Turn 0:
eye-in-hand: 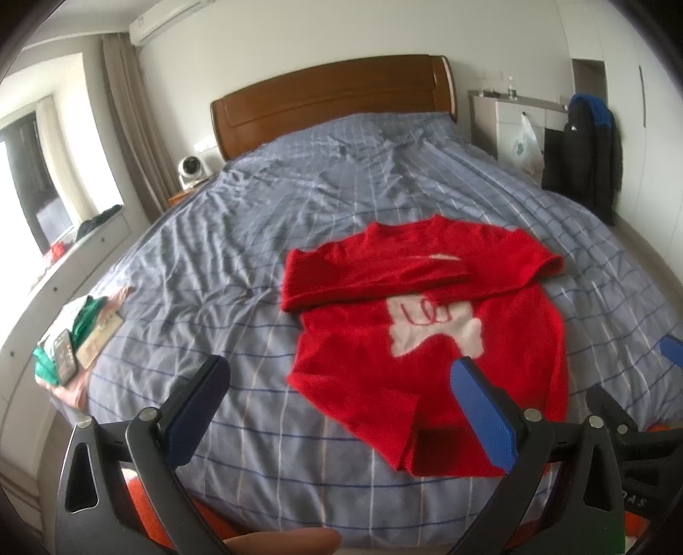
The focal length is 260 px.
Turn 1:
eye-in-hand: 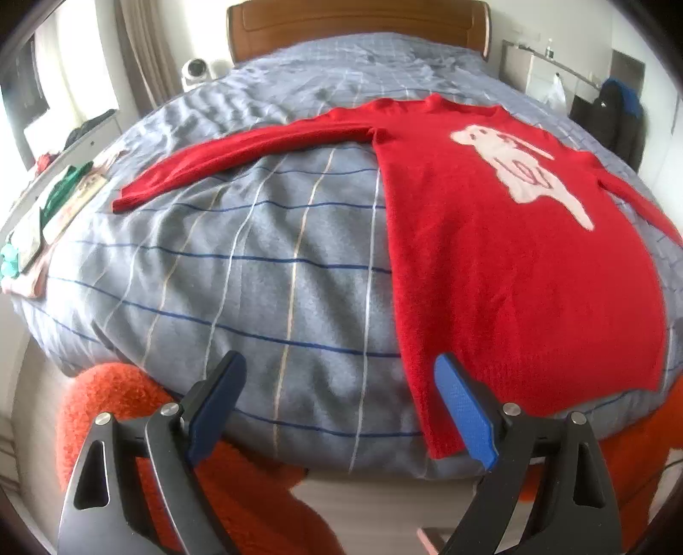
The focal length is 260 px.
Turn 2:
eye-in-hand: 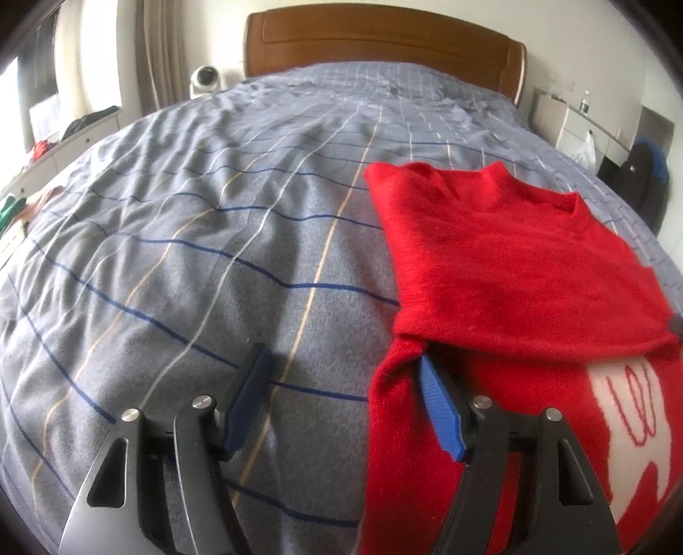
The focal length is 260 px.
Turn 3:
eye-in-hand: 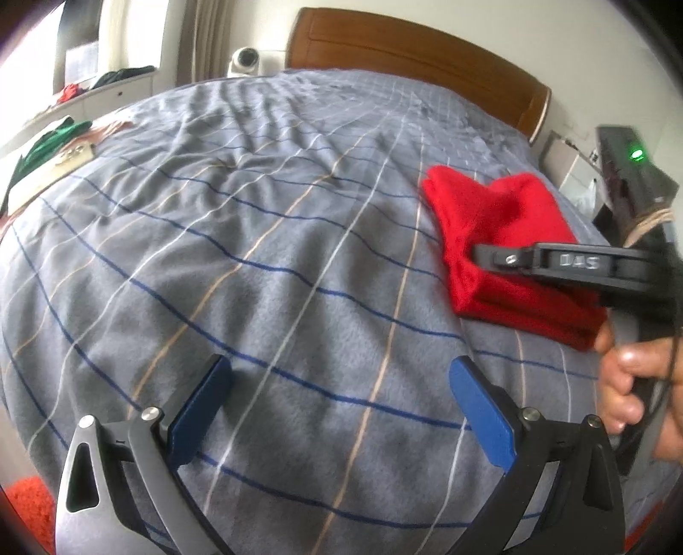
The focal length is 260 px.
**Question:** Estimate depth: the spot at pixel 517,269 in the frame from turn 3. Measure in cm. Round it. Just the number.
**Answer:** 13

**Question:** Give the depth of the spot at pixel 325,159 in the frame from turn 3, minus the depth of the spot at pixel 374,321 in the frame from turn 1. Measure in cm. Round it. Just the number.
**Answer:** 12

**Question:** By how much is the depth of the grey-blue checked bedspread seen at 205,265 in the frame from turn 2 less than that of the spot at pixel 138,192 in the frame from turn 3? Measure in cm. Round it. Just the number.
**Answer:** 4

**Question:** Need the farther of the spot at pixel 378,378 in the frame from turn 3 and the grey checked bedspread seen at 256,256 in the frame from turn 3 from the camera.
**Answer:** grey checked bedspread seen at 256,256 in the frame from turn 3

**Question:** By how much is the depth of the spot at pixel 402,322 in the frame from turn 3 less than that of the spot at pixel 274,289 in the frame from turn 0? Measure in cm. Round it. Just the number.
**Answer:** 29

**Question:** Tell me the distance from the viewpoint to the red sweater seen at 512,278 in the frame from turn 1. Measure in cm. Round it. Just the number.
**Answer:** 14

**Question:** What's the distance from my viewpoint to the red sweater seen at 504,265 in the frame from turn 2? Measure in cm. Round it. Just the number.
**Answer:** 11

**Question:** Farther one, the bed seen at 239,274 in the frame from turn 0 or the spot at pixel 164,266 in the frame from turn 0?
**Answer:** spot at pixel 164,266 in the frame from turn 0

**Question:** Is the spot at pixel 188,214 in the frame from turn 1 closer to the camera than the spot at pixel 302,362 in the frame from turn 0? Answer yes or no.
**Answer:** yes

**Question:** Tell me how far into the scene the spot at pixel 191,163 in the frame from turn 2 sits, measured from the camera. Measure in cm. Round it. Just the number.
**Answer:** 22

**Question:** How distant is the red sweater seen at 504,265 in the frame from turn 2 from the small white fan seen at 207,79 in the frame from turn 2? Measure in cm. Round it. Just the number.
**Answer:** 208

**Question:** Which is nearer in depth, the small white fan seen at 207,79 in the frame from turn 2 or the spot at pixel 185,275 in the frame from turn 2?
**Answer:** spot at pixel 185,275 in the frame from turn 2

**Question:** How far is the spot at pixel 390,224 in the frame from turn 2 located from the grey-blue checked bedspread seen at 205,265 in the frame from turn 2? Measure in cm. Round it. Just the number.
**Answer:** 9

